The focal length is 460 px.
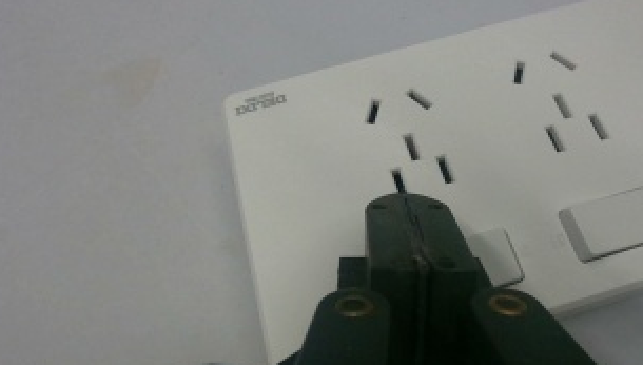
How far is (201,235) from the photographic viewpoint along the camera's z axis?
15.0 cm

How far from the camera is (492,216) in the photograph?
114 millimetres

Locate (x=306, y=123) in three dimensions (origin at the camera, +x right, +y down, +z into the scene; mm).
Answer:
(-4, -17, 134)

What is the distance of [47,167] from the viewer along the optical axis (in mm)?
169

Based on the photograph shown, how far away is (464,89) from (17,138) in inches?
6.21

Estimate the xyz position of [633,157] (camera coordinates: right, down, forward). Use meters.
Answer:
(0.083, -0.007, 0.114)

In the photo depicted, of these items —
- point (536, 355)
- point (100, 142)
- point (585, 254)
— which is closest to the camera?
point (536, 355)

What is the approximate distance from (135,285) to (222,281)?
27 millimetres

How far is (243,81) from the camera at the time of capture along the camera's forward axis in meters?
0.17

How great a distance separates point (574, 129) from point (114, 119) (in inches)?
6.05

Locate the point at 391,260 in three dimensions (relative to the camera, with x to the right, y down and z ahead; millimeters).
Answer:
(12, 13, 77)

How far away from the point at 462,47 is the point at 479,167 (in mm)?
41

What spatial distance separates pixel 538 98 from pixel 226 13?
0.411 feet

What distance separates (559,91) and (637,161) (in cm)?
2.8

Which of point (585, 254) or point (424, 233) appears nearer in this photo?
point (424, 233)

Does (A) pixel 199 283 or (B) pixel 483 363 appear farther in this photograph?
(A) pixel 199 283

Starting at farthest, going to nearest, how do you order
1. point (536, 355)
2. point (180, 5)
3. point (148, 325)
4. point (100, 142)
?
point (180, 5) > point (100, 142) > point (148, 325) > point (536, 355)

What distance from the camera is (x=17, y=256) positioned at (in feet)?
0.51

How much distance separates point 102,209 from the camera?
0.521 feet

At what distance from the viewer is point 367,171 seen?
12.4cm

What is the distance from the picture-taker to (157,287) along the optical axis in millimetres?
144

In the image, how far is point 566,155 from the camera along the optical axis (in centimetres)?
11.7
